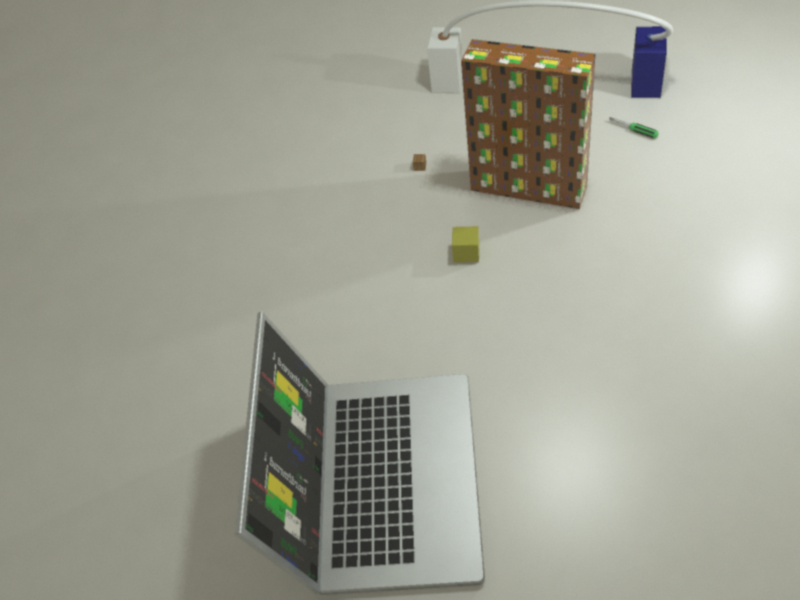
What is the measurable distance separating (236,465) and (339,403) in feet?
0.578

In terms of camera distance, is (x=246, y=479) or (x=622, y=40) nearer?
(x=246, y=479)

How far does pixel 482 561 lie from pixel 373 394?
1.012 ft

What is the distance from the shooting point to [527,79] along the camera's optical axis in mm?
1392

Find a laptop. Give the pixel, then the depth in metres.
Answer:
[358,476], 1.278 metres

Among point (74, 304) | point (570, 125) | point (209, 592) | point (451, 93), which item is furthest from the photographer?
point (451, 93)

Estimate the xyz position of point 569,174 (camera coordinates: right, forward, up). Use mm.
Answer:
(284, 1513, 211)

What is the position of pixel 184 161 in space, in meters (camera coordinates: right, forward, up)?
(-0.423, 1.772, 0.272)

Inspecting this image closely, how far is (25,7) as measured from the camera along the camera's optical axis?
220.5 centimetres

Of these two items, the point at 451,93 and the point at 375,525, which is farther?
the point at 451,93

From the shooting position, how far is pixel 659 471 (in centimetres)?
124.3

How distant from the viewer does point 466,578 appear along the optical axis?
1167mm

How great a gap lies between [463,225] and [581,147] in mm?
247

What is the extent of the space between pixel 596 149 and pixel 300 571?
0.942 metres

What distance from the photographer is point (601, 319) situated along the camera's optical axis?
1.416m

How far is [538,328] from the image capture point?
55.86 inches

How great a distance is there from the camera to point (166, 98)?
1907mm

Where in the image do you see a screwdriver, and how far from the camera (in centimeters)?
(638, 128), 166.0 centimeters

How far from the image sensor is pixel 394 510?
123.8cm
